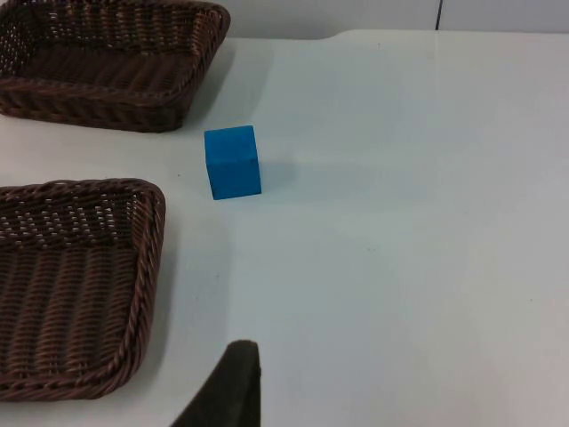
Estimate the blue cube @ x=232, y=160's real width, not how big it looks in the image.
4.8 cm or so.

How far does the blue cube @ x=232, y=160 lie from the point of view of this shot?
50.1 cm or so.

